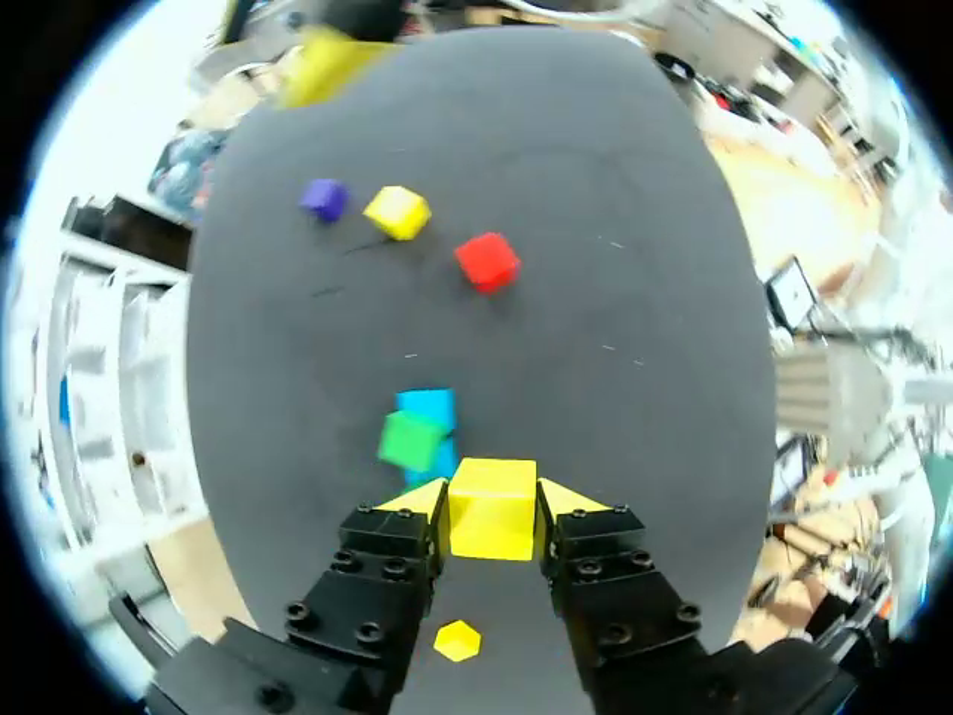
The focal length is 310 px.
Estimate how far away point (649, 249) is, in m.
0.24
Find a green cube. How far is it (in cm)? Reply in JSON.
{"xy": [411, 438], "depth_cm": 18.0}
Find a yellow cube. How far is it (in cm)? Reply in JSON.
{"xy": [398, 209], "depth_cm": 21.6}
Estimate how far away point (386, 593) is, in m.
0.05
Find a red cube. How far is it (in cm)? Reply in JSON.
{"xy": [487, 259], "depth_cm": 21.1}
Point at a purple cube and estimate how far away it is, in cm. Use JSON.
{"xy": [325, 194], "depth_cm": 22.1}
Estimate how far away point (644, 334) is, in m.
0.23
